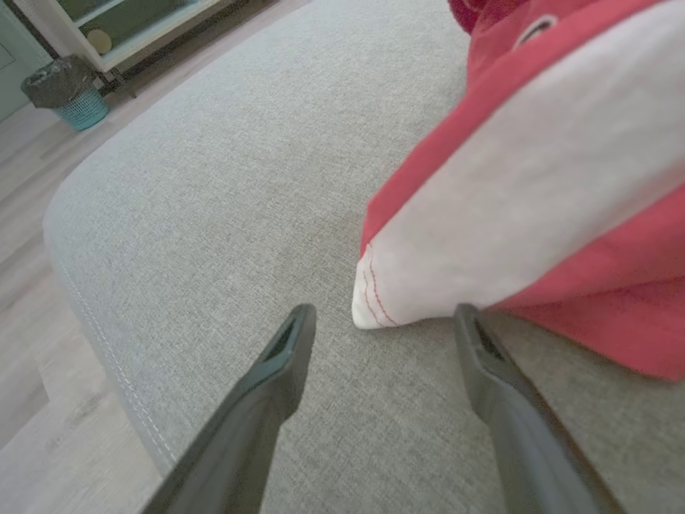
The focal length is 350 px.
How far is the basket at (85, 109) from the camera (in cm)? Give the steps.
Physical size: about 18.3 cm
Edge pixels: (66, 121), (102, 99)
Size in the image = sqrt((102 - 66)^2 + (121 - 99)^2) = 42 px
Distance from the camera = focal length * physical size / size in the image = 350 * 18.3 / 42 = 152.5 cm
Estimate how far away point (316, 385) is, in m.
0.138
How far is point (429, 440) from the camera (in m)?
0.114
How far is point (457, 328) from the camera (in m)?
0.103
